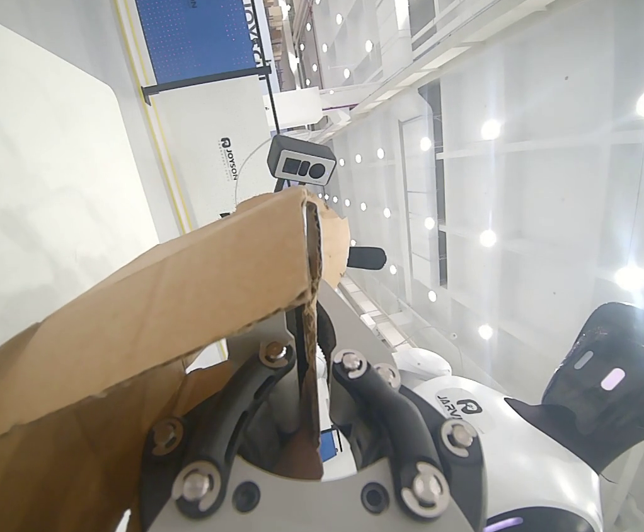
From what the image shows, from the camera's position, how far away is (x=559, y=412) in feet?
1.524

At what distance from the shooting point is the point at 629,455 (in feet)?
10.852

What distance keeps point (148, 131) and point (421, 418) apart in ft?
10.969

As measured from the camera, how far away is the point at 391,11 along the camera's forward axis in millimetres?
4772

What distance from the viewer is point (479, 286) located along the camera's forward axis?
17.043 ft

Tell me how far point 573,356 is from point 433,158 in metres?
5.799

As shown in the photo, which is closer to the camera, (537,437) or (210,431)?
(210,431)

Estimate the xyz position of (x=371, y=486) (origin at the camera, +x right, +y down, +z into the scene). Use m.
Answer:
(0.010, 0.045, 0.059)

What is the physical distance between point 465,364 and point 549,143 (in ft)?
12.506

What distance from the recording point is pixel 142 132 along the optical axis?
2.554 m

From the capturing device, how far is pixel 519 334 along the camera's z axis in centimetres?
456.5

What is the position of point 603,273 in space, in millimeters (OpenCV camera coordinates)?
(3455, 83, 3594)

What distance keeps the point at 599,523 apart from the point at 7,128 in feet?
2.839

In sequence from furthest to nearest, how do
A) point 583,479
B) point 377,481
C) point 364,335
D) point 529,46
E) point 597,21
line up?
1. point 529,46
2. point 597,21
3. point 583,479
4. point 364,335
5. point 377,481

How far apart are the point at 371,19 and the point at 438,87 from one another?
1664 mm

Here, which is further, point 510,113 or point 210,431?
point 510,113

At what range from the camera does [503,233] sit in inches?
184.44

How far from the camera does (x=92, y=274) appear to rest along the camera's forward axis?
44.0 cm

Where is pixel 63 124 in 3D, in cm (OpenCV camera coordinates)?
(-38.7, -21.4, 43.3)

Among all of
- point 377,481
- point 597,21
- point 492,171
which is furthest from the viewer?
point 492,171

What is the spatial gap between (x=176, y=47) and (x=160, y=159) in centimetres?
98.0

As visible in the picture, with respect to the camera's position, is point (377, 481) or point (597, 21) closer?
point (377, 481)

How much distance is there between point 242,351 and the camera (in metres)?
0.094
